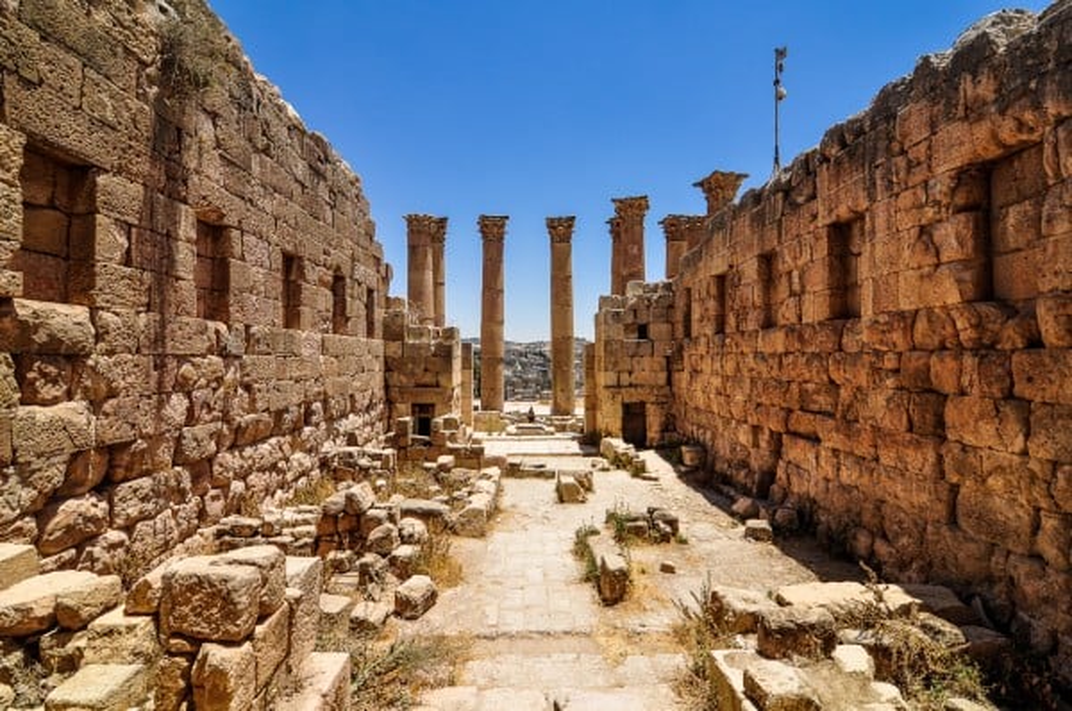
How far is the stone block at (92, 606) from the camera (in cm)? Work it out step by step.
Edges: (56, 620), (120, 579)
True size ~ 40.6 cm
Apparent size = sqrt((120 - 56)**2 + (620 - 579)**2) = 76 px
Focal length ~ 610 px
Distance = focal length * true size / apparent size = 610 * 40.6 / 76 = 325.9 cm
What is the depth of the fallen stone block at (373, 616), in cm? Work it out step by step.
Edges: (349, 614), (391, 614)
True size ~ 35.4 cm
Apparent size = 391 - 349 = 42 px
Distance = focal length * true size / apparent size = 610 * 35.4 / 42 = 514.1 cm
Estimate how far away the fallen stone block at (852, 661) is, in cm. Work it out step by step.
Edges: (830, 653), (874, 664)
True size ~ 27.7 cm
Apparent size = sqrt((874 - 830)**2 + (664 - 653)**2) = 45 px
Distance = focal length * true size / apparent size = 610 * 27.7 / 45 = 375.5 cm
